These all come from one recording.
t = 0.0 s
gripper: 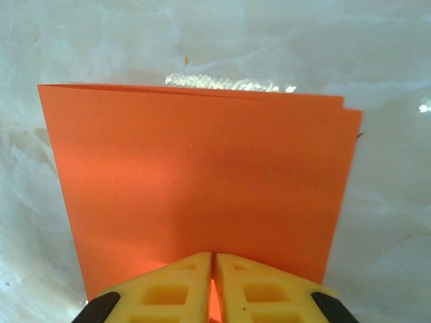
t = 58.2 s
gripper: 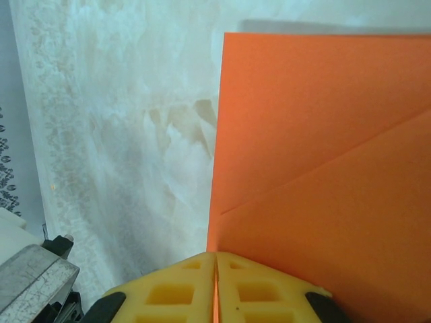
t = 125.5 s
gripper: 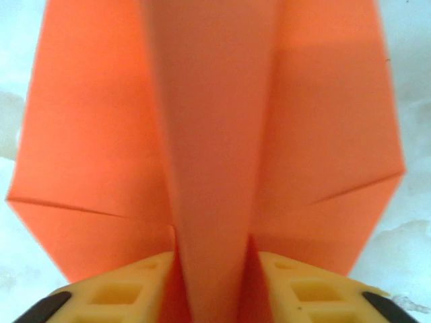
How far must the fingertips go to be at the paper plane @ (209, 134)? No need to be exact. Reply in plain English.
The paper plane @ (209, 134) lies roughly 0.05 m from the fingertips.
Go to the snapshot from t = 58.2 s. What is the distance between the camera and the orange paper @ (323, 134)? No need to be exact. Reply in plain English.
The orange paper @ (323, 134) has a depth from the camera of 0.06 m.
